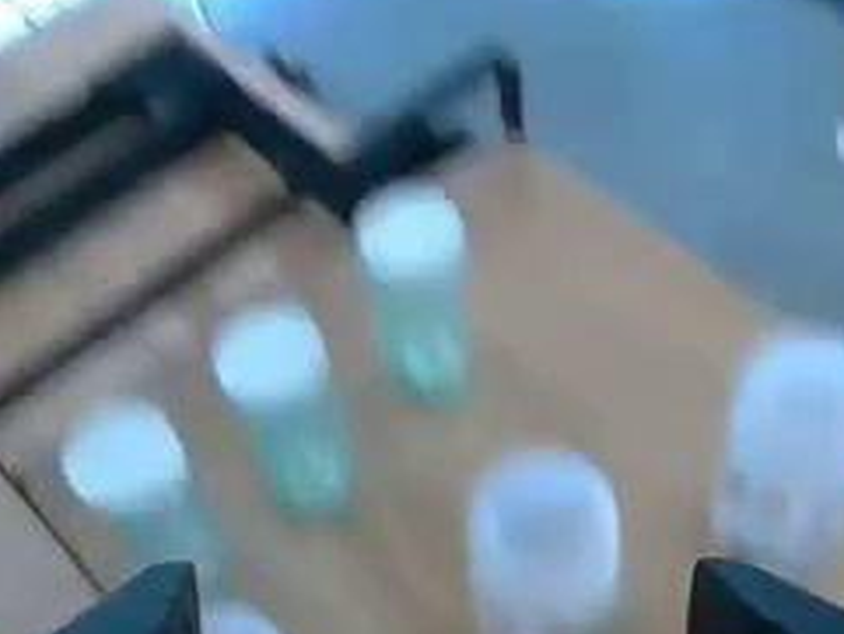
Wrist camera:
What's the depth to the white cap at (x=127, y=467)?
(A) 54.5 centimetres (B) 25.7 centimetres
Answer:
B
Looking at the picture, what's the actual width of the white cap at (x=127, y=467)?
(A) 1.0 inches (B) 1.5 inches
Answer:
A
